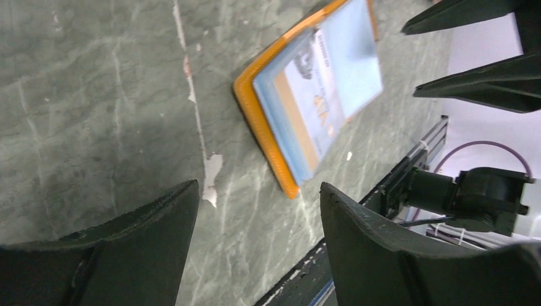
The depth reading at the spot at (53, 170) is 0.11 m.
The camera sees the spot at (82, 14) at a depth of 0.10 m.
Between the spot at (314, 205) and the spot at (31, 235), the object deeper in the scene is the spot at (314, 205).
